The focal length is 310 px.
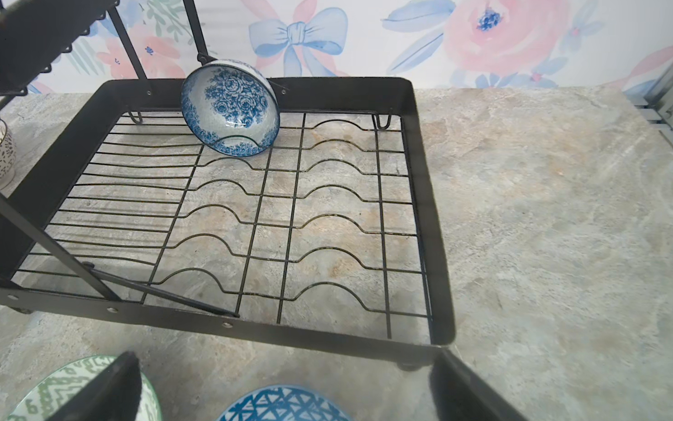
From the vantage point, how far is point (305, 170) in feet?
1.240

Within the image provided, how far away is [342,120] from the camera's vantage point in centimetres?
39.9

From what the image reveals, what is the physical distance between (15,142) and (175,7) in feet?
1.045

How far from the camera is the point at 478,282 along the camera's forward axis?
314mm

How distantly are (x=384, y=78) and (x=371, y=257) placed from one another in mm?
200

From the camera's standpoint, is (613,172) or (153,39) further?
(153,39)

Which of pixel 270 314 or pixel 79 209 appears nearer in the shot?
pixel 270 314

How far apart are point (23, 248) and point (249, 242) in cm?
23.6

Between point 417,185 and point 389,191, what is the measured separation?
0.172 ft

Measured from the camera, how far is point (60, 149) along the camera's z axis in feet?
1.017

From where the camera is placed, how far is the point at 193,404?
24.0 centimetres

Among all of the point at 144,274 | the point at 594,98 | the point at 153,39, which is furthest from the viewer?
the point at 594,98

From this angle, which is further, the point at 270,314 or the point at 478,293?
the point at 478,293

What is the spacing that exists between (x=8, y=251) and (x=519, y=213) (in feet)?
1.725

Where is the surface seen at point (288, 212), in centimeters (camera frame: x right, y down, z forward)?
(-5.7, 0.2, 34.3)

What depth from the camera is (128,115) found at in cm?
42.4

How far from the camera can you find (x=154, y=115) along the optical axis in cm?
43.2

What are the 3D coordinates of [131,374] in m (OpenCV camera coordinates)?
(-0.054, 0.040, 0.075)

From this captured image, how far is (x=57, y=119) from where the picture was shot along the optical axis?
0.428 meters

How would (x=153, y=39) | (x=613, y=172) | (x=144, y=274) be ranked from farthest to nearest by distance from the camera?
1. (x=153, y=39)
2. (x=613, y=172)
3. (x=144, y=274)

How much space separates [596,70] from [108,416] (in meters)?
0.621

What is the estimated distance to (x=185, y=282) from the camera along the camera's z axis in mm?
293

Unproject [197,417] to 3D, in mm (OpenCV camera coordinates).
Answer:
(-111, 154, 235)
